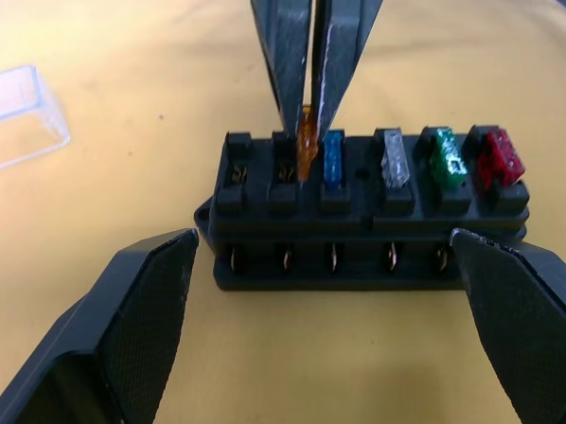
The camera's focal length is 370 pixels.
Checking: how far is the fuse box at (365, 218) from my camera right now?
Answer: Approx. 10.7cm
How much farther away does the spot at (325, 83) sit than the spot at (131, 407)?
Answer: Approx. 2.8cm
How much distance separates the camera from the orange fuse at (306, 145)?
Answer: Approx. 10.6cm
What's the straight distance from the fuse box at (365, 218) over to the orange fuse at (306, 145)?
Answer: Approx. 2.7cm
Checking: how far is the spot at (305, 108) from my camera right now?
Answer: Approx. 10.6cm
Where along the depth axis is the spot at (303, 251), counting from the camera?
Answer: Approx. 11.6cm
